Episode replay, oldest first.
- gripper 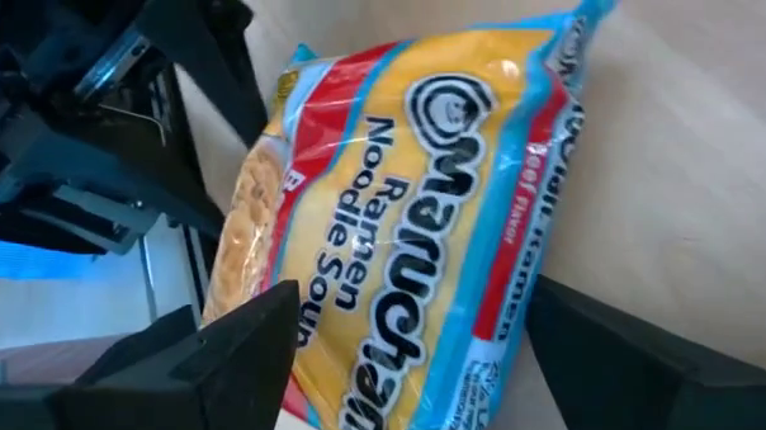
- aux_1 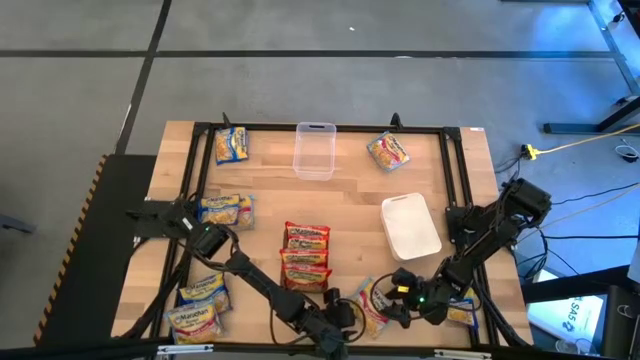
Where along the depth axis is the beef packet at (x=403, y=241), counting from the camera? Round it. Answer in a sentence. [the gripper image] Its depth is about 9 centimeters.
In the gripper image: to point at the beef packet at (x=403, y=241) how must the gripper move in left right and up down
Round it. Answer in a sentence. Move the gripper 1 centimeter left and 2 centimeters up.
